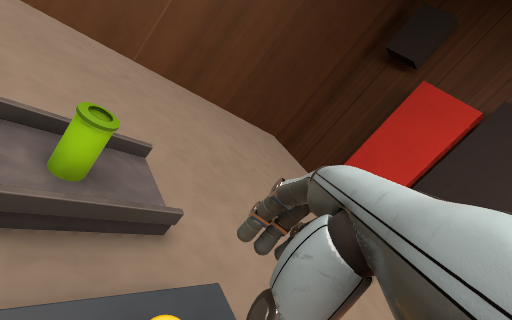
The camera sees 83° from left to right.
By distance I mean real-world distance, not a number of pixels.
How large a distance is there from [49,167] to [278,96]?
9.031 feet

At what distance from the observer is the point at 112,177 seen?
1.211 feet

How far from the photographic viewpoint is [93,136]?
29.9cm

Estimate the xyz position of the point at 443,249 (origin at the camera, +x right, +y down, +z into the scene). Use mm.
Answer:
(40, 19, 62)

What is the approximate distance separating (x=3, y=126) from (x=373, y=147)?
2789 mm

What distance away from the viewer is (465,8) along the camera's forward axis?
107.76 inches

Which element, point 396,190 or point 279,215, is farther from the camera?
point 279,215

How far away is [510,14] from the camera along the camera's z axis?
2505mm

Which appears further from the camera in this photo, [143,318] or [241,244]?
[241,244]

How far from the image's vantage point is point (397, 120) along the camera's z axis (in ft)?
8.723

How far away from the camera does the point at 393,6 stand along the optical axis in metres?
2.955

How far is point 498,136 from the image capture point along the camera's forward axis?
217.9 cm

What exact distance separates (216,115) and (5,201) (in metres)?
0.864

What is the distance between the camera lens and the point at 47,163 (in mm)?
314

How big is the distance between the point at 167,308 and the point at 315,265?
0.633 feet

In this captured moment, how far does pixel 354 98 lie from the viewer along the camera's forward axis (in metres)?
3.214

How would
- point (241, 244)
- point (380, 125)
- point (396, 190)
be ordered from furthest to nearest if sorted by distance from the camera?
point (380, 125) > point (241, 244) > point (396, 190)

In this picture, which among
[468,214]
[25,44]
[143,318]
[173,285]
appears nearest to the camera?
[468,214]

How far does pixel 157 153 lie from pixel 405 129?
8.431 ft

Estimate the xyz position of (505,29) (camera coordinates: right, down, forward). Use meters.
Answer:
(2.160, -1.130, 2.502)

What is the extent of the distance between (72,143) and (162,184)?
0.193 m

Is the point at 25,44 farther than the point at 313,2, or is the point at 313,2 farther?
the point at 313,2

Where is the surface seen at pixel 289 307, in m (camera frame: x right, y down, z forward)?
(0.012, 0.053, 0.103)
